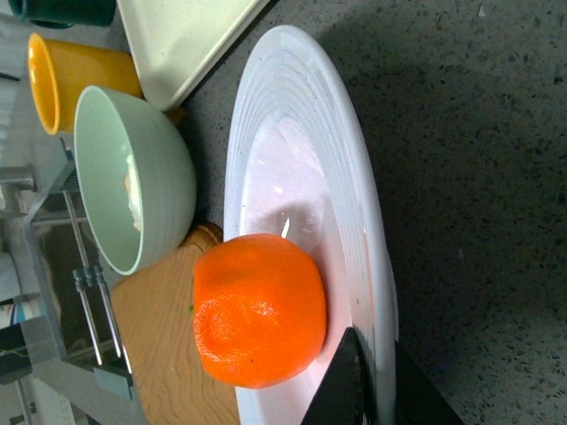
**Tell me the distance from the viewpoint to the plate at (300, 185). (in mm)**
184 mm

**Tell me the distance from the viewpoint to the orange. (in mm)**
154 mm

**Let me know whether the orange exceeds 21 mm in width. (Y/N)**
Y

